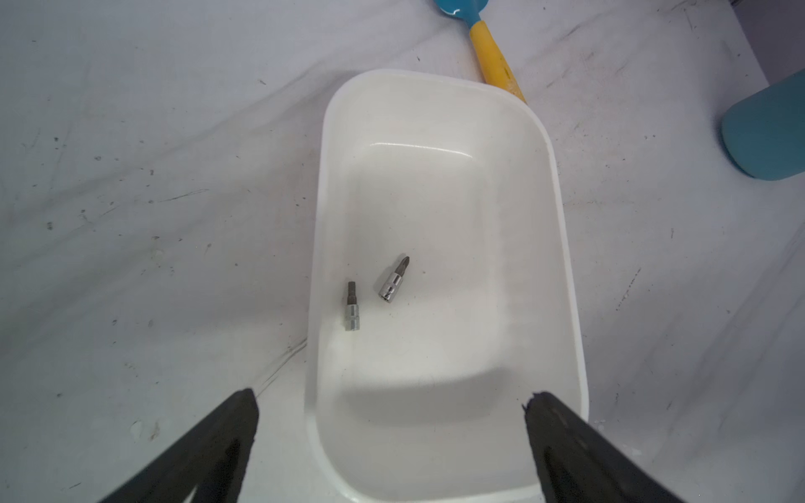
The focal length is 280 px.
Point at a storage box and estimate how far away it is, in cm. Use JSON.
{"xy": [535, 262], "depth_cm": 21.3}
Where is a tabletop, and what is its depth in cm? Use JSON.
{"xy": [151, 218], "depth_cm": 20.7}
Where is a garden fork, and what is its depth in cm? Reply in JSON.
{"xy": [497, 56], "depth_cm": 27.6}
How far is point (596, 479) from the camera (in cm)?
6.6
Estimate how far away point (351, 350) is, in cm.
20.9
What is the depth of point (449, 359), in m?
0.222
